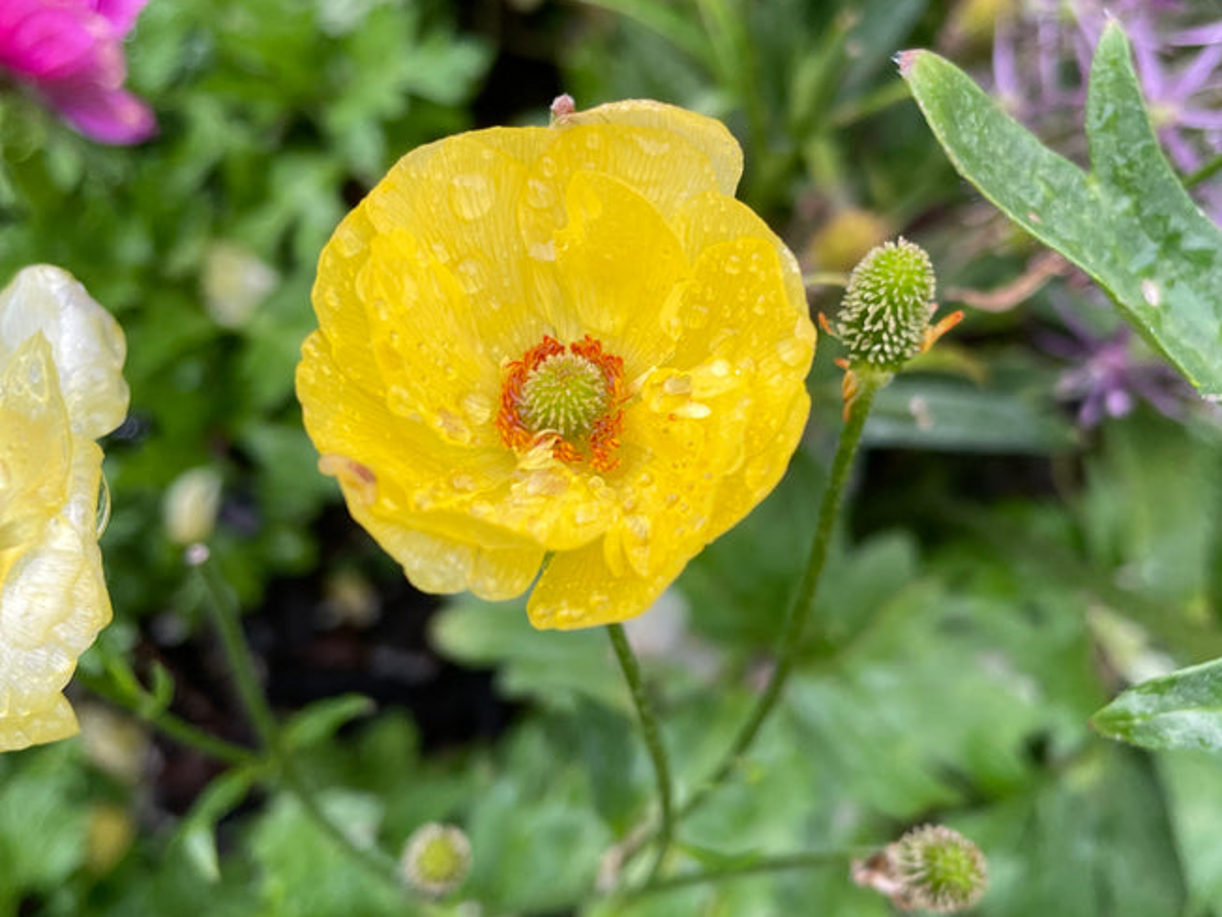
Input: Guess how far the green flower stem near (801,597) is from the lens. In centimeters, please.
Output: 20.6
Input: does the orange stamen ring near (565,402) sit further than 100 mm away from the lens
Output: Yes.
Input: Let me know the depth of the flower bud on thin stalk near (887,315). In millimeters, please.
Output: 184
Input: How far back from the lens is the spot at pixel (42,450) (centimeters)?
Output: 19.9
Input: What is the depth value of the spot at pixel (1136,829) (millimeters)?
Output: 347
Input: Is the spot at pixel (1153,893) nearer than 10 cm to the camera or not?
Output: No.
